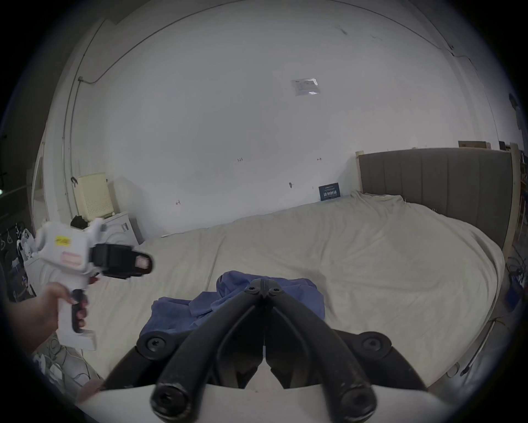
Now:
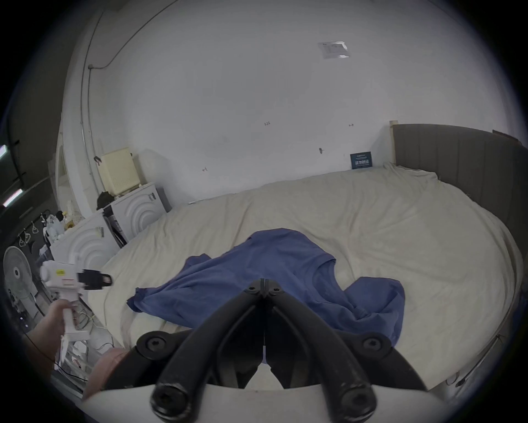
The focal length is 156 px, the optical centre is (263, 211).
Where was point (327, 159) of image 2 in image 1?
[296, 192]
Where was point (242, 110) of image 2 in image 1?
[217, 145]
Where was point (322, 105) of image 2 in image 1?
[292, 142]
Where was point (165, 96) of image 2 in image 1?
[145, 125]
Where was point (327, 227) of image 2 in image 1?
[299, 258]
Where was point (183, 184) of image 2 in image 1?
[156, 216]
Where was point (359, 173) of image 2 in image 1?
[327, 204]
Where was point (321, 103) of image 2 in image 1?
[291, 139]
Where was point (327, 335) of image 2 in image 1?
on the gripper
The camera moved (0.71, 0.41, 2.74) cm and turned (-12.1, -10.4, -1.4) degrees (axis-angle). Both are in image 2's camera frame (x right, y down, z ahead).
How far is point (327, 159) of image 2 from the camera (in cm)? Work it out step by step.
Same point in image 1: (296, 192)
Lens distortion: too large to triangulate
Depth ≈ 106.4 cm
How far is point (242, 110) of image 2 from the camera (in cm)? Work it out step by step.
Same point in image 1: (217, 145)
Lens distortion: too large to triangulate
Depth ≈ 102.3 cm
